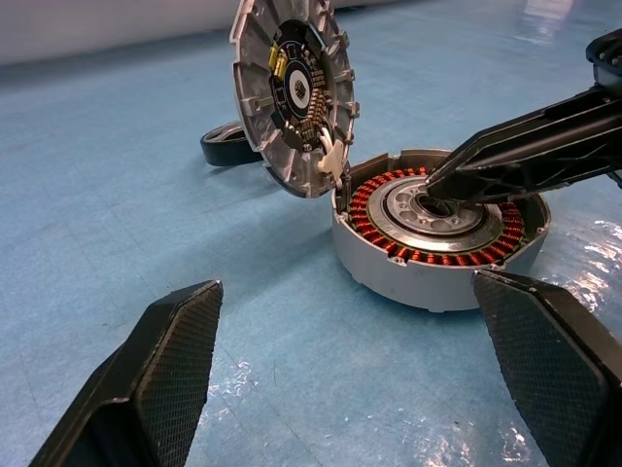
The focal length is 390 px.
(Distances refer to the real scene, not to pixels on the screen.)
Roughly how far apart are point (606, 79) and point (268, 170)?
127 millimetres

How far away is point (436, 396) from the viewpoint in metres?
0.14

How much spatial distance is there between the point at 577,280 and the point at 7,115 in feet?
1.43

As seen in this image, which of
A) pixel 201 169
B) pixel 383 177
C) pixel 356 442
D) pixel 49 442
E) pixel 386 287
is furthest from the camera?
pixel 201 169

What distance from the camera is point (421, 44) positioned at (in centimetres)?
48.1

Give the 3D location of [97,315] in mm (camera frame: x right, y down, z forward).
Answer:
(-93, 35, 165)

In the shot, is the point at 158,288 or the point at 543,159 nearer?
the point at 543,159

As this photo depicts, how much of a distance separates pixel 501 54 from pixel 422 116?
221 millimetres

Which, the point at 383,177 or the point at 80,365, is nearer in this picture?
the point at 80,365

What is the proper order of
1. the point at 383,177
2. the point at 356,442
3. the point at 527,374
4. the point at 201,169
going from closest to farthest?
the point at 527,374, the point at 356,442, the point at 383,177, the point at 201,169

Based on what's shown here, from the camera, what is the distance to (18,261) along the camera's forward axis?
7.46 inches

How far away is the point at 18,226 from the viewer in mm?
210

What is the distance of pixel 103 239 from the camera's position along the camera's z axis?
202mm

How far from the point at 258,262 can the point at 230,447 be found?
3.40 inches

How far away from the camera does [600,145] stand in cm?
13.1

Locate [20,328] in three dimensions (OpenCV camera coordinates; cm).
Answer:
(-12.3, 3.9, 15.9)

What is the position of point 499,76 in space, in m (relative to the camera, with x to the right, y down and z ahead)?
(0.199, -0.170, 0.399)

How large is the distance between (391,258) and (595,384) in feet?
0.29

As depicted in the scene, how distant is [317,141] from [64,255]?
14.1cm

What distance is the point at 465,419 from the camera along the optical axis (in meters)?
0.13

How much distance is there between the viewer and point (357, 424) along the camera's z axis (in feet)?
0.43

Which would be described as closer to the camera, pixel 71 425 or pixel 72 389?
pixel 71 425

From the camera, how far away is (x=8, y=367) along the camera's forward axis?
0.15 m
